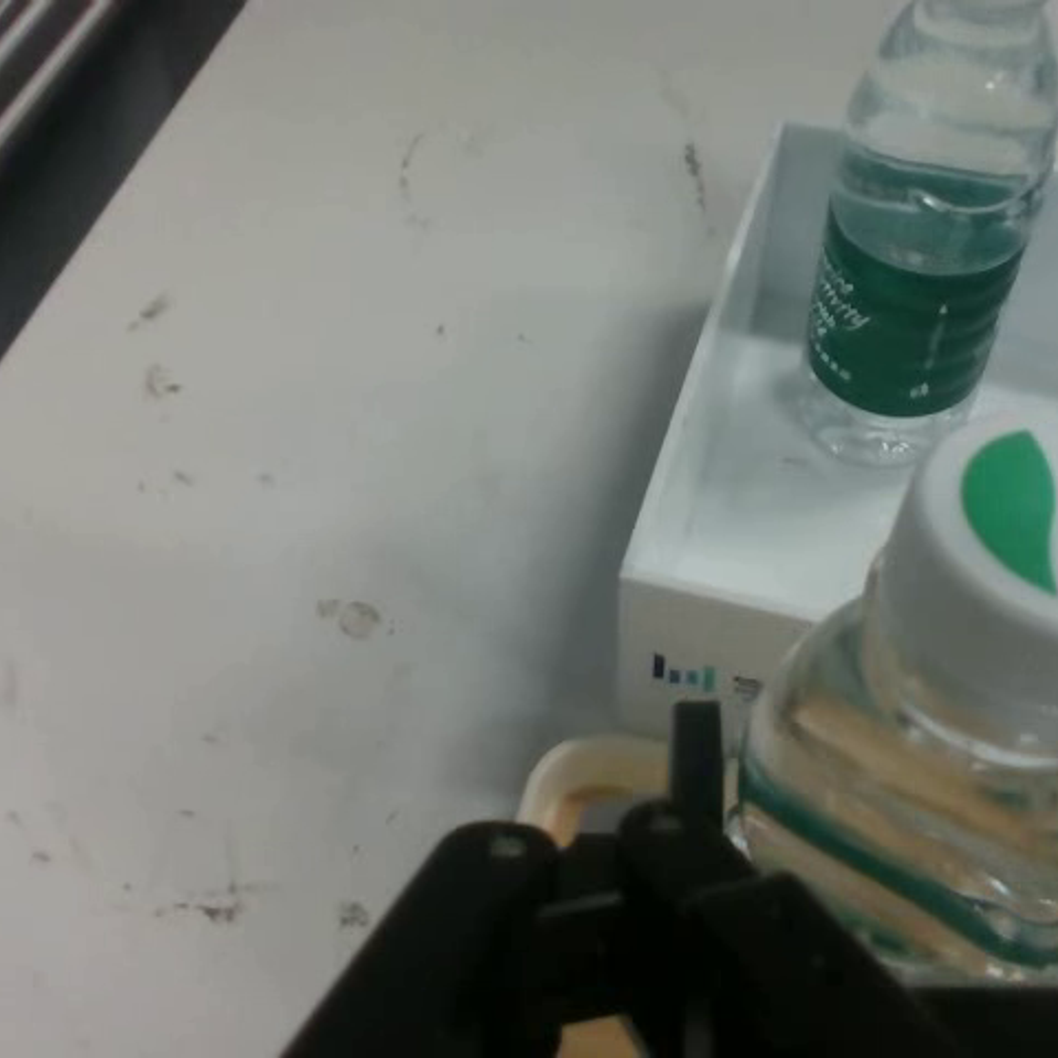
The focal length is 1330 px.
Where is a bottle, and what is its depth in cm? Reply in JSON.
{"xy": [955, 111], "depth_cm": 34.0}
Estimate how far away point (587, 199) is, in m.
0.525
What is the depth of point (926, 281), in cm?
37.3
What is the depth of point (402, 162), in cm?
53.6
